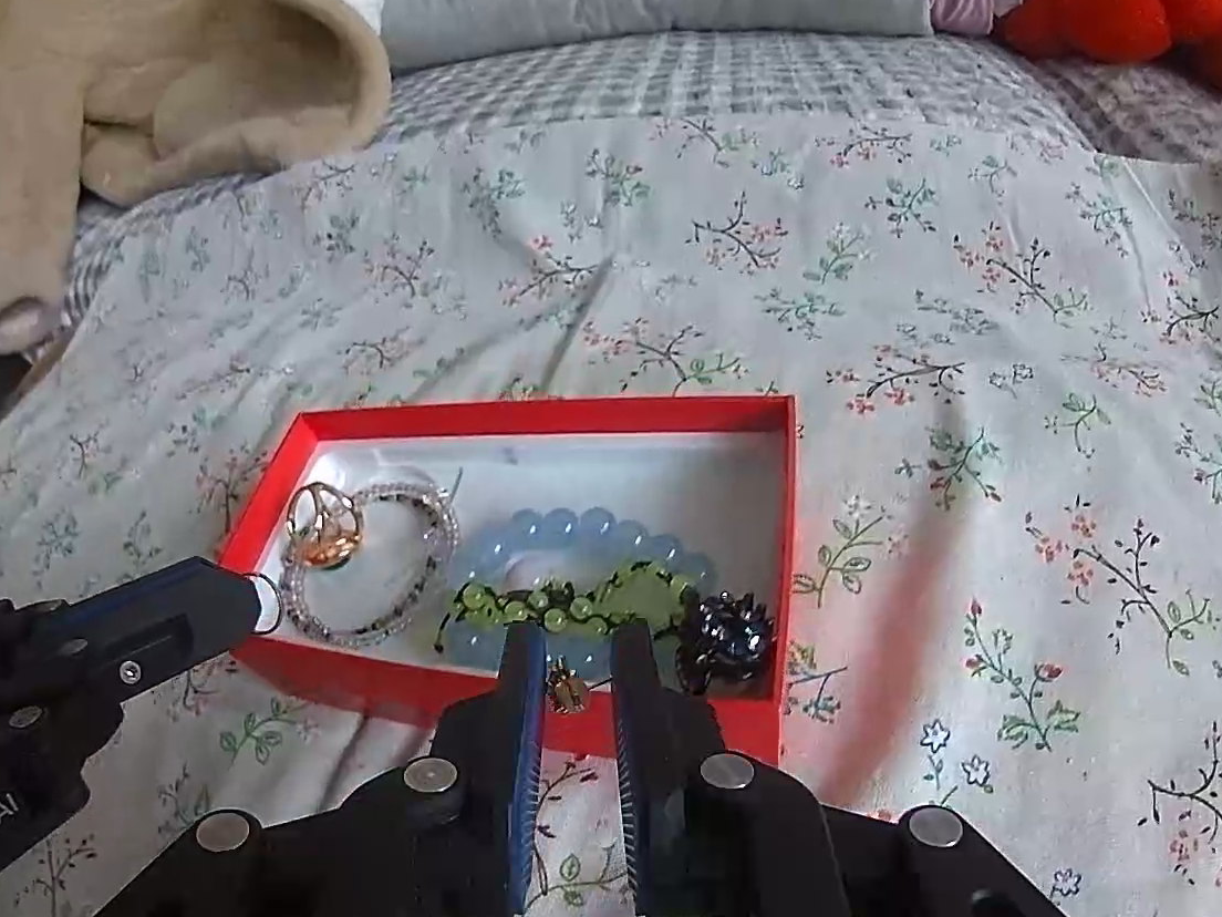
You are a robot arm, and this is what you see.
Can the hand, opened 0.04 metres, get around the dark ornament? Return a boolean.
True
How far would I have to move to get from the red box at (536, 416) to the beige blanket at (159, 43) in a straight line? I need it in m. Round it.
~0.96 metres
